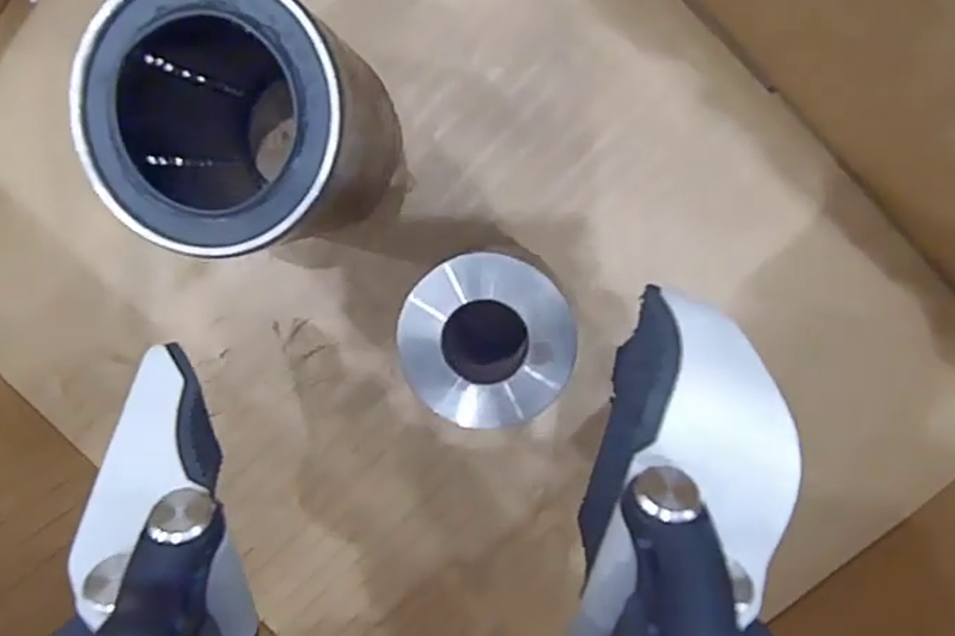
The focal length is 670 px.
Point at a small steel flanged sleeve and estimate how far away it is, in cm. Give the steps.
Location: (487, 360)
Edge pixels: (397, 340), (577, 340)
Span in the image = 577 - 397 = 180 px
Real span ~ 3.9 cm
Distance from the camera = focal length * real span / span in the image = 670 * 3.9 / 180 = 14.5 cm
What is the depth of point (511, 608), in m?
0.209
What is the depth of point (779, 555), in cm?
19.5
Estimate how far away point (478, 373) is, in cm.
14.6
